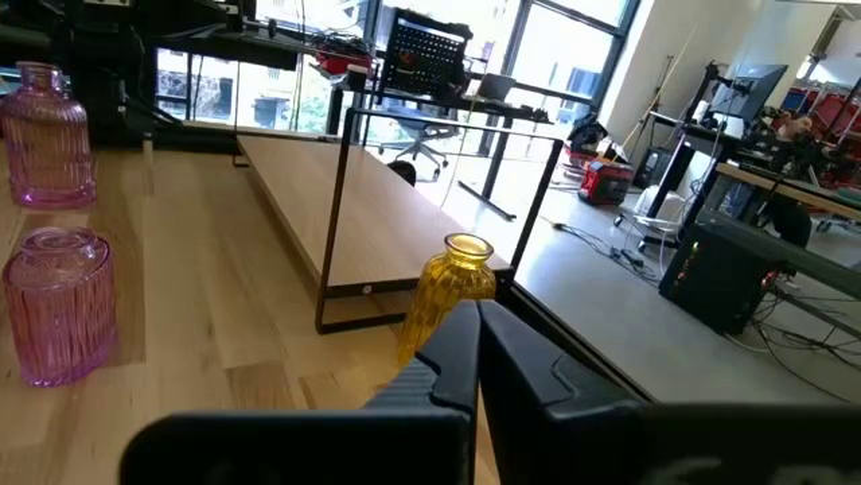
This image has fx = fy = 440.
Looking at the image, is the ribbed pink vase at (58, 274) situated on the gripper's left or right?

left

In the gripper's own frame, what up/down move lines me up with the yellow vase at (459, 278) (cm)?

7.5 down

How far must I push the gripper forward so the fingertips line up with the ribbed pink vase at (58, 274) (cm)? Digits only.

11.9

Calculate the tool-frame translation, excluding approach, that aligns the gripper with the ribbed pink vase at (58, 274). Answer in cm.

21.9 left; 4.4 down

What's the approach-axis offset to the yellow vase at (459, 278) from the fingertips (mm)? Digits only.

182

